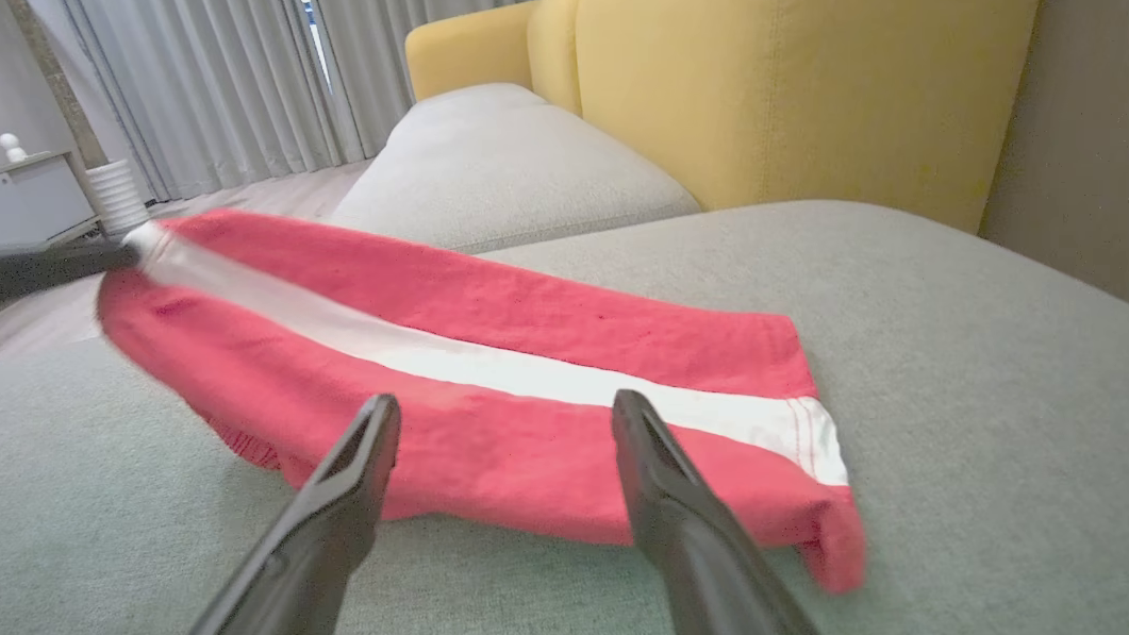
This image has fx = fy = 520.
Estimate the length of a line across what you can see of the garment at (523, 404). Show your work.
Real span ≈ 30.4 cm
Edges: (101, 320), (844, 468)
Apparent span = √((844 - 101)² + (468 - 320)²) = 758 px
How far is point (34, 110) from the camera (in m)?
2.710
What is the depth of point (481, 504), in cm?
18.9
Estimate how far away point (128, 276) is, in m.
0.223
